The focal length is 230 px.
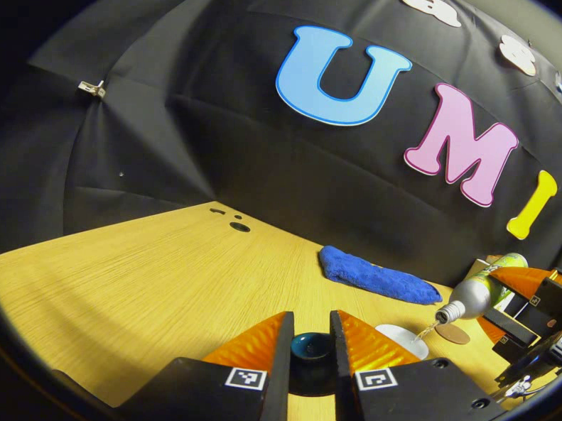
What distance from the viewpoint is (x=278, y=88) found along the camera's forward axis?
0.508 metres

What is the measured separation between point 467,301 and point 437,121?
0.529m

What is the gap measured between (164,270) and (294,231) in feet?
1.454

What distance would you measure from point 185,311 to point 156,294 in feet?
0.125

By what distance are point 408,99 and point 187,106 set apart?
60.7 centimetres

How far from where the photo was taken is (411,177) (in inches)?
20.75

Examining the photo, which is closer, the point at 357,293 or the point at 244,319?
the point at 244,319

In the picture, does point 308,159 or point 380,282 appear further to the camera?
point 308,159

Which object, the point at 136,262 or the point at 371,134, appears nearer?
the point at 136,262

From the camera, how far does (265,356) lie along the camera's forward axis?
0.280ft

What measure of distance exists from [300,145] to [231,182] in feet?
0.750

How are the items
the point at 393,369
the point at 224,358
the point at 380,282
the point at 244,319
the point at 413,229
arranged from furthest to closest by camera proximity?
the point at 413,229 > the point at 380,282 > the point at 244,319 > the point at 224,358 > the point at 393,369

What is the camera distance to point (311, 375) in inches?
3.37

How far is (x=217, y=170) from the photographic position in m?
0.629

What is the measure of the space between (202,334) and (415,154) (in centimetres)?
61.6

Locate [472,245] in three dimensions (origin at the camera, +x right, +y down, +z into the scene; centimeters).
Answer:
(61.8, 13.4, 54.1)

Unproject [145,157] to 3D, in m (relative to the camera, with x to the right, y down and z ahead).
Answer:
(-0.387, -0.166, 0.542)

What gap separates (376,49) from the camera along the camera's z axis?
1.442 feet

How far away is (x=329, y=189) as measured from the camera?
1.924 ft

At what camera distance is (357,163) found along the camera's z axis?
1.797 feet

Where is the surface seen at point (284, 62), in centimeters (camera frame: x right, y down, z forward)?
(-0.8, -44.5, 48.2)

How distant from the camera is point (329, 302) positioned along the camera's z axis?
13.17 inches

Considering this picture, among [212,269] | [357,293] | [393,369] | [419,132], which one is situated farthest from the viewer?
[419,132]
